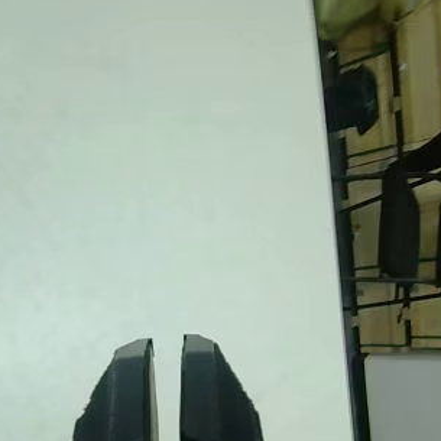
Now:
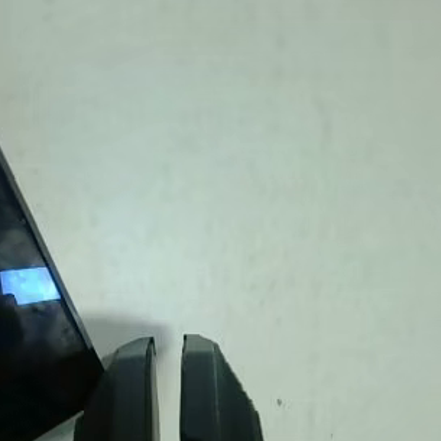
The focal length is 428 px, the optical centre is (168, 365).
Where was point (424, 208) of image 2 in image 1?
[110, 298]
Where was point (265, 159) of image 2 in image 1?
out of view
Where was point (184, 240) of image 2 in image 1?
out of view
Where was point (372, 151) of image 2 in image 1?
[42, 273]
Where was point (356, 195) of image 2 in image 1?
[38, 306]
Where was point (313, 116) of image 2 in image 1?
out of view
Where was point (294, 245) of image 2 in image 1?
out of view
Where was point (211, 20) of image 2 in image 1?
out of view
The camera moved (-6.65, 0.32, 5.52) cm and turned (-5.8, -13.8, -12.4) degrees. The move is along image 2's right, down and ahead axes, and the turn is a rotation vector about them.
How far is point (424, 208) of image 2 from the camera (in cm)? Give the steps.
Same point in image 1: (110, 298)
Lens distortion: small
Corrected for the turn = (110, 298) rotated by (5.8, 13.8, 12.4) degrees = (234, 253)
Shift in x = 234 - 424 = -190 px
Pixels from centre = 234 - 168 = 66 px
Depth = (focal length * move right - pixels from centre * move ahead) / shift = (428 * (-6.65) - 66 * 5.52) / (-190) = (-2846.2 - 364.32) / (-190) = -3210.52 / (-190) = 16.9 cm
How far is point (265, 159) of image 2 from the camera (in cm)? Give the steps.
Same point in image 1: out of view, so can't triangulate
Estimated depth ~ 12.2 cm
